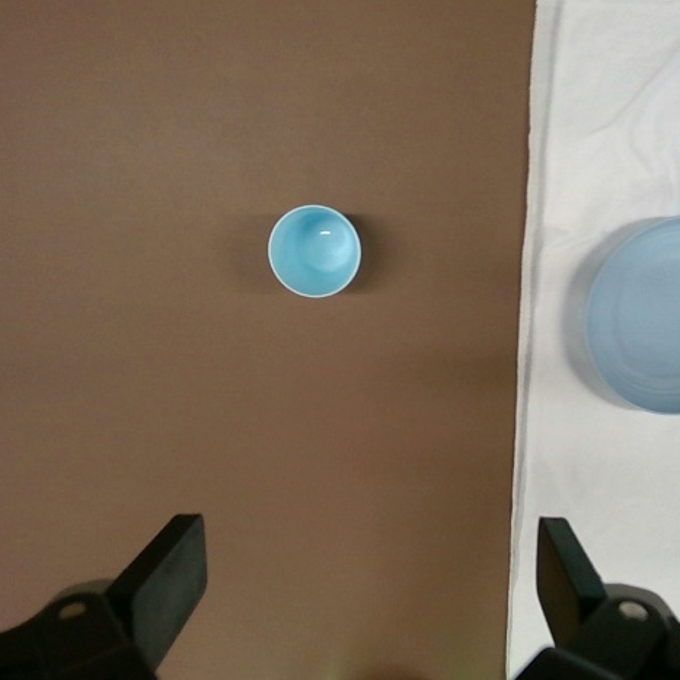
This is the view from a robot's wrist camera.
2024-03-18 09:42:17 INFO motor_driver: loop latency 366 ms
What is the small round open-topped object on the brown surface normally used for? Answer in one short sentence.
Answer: It is normally used for holding a drink.
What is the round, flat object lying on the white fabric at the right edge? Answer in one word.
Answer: Plate
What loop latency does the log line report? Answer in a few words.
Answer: 366 ms
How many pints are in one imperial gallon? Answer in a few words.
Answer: 8 pints
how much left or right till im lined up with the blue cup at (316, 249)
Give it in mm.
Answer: 77 left
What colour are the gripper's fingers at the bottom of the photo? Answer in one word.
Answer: Black
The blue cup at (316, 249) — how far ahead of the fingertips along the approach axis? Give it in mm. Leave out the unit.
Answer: 390
